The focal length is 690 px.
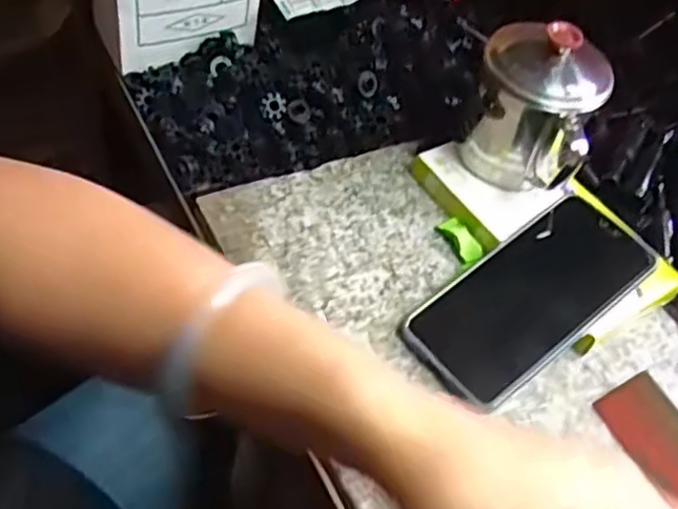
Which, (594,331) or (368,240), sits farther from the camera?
(368,240)

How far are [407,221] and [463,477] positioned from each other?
0.295 m

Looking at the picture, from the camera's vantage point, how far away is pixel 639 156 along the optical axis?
51.2cm

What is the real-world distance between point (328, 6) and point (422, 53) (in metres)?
0.085

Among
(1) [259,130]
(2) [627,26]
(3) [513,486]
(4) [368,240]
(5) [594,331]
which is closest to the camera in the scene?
(3) [513,486]

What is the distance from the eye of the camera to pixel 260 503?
2.568 ft

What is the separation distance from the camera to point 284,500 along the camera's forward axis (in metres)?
0.783

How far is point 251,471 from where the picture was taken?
777 mm

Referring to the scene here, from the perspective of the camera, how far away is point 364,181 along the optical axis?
0.504 metres

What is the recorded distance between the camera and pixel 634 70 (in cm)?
64.9

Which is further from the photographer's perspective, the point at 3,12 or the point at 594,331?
the point at 3,12

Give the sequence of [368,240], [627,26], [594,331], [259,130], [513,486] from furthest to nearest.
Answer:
[627,26] > [259,130] > [368,240] > [594,331] > [513,486]

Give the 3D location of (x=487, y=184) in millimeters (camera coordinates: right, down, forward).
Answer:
(105, -49, 497)

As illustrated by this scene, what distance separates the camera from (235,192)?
477 millimetres

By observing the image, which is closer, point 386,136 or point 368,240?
point 368,240

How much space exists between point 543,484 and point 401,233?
0.936ft

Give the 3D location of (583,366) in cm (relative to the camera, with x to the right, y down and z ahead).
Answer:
(15.4, 7.1, 43.5)

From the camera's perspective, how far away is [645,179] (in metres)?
0.505

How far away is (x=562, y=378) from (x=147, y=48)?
0.386 m

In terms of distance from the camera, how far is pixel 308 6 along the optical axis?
55.8 centimetres

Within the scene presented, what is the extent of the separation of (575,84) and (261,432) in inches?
12.53

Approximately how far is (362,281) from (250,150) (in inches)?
5.59

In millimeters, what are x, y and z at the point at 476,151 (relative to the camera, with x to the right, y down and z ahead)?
(97, -72, 494)
